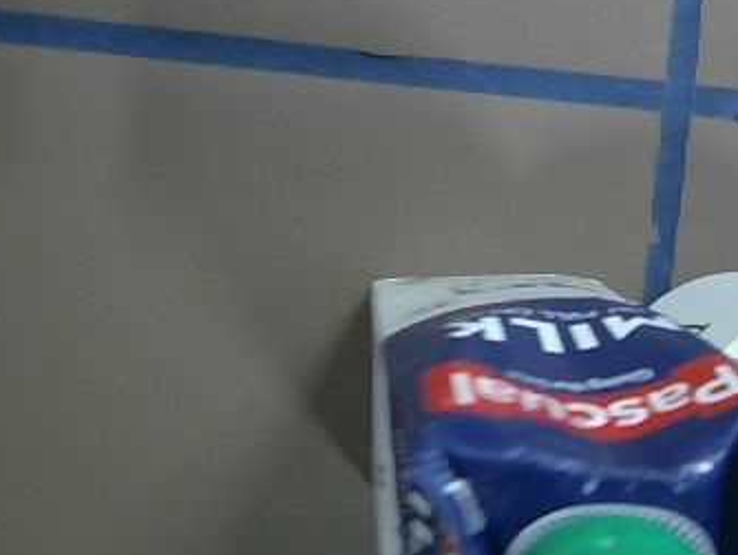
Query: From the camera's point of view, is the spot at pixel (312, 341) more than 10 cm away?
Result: yep
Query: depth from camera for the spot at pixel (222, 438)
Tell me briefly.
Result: Estimated at 33.7 cm.
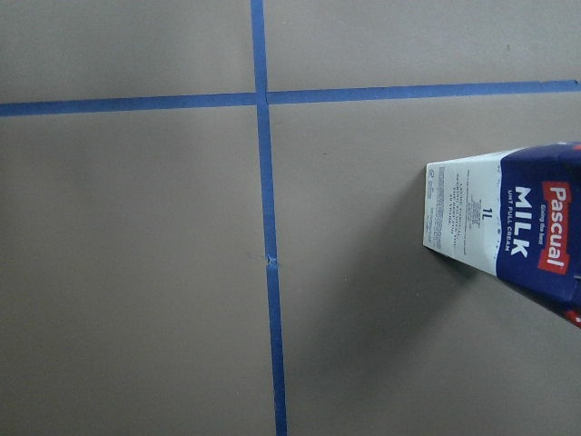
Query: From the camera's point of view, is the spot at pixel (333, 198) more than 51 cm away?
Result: nope
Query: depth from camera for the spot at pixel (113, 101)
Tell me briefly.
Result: Estimated at 33.2 cm.
